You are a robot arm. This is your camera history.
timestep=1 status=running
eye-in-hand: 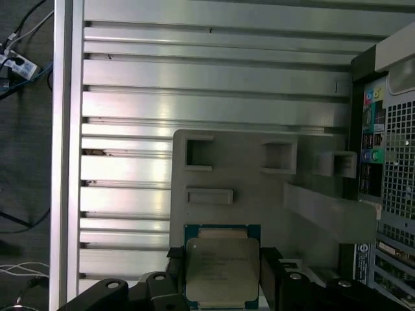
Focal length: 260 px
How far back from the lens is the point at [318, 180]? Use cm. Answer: 32.3
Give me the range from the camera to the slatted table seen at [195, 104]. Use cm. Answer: 32.2
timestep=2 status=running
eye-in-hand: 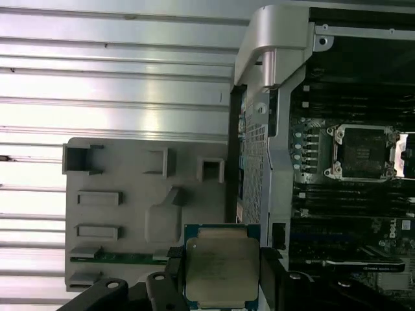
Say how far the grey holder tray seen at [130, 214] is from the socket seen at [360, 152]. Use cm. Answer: 32.0
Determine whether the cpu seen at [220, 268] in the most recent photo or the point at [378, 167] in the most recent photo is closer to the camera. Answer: cpu seen at [220, 268] in the most recent photo
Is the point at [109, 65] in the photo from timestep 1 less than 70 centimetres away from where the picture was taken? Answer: Yes.
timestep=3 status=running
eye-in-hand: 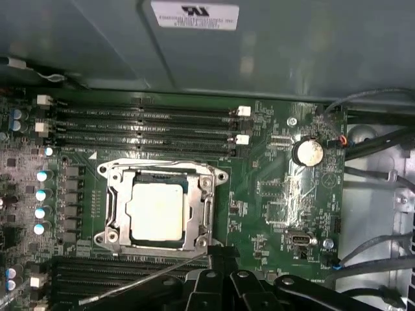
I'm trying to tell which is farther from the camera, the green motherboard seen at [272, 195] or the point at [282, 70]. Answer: green motherboard seen at [272, 195]
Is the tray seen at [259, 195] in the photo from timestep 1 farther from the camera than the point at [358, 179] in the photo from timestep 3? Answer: Yes.
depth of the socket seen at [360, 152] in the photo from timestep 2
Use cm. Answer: 34.1
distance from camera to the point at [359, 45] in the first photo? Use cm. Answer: 32.5
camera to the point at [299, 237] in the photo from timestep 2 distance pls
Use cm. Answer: 33.8
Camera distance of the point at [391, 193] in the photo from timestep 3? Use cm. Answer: 21.8
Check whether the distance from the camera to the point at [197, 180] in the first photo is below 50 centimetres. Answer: Yes.
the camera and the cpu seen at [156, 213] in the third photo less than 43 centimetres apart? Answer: Yes.
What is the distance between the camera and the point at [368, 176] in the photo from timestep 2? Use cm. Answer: 34.3
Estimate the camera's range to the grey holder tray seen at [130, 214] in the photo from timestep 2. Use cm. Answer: 34.7
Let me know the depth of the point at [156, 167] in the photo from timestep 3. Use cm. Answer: 20.3
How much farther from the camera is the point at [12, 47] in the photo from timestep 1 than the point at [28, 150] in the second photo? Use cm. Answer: 75.8
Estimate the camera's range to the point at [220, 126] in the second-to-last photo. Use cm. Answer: 35.3
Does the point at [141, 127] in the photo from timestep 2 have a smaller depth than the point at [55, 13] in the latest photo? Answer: No.
